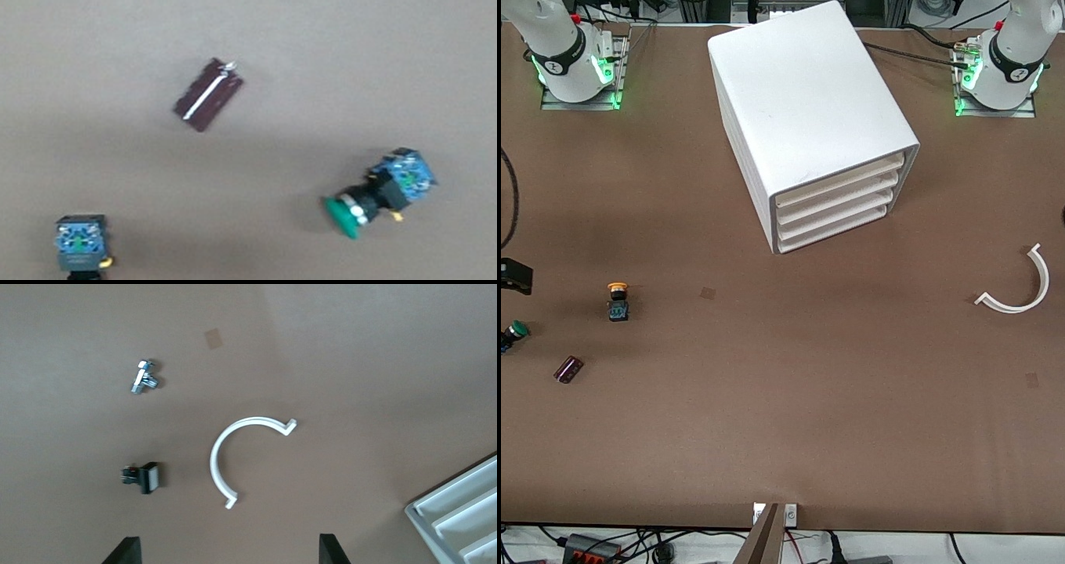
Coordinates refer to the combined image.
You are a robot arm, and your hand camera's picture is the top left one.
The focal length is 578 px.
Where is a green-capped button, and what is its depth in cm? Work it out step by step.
Location: (375, 195)
Endpoints: (337, 226), (426, 164)
Size in pixels = √((426 - 337)² + (226 - 164)²) = 108 px
Actual size ≈ 8.1 cm
Distance from the camera = focal length × actual size / size in pixels = 578 × 8.1 / 108 = 43.4 cm
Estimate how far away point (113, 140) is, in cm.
45.5
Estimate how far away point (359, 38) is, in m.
0.438
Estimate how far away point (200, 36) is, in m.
0.440
